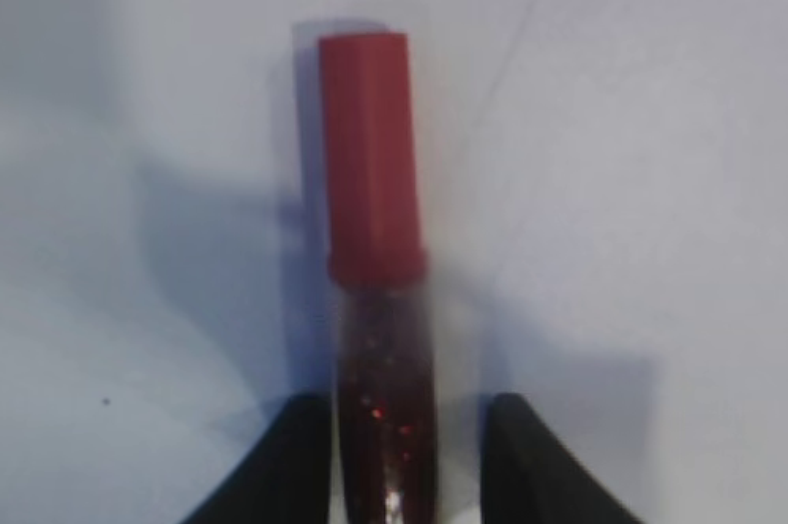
- Give the two-axis move, ignoring depth, that centers the gripper on the red glitter glue tube at (386, 409). In inches, please.
- 0.1 in left, 0.5 in up
- What distance separates the red glitter glue tube at (386, 409) from the camera, in inches?
- around 4.2 in
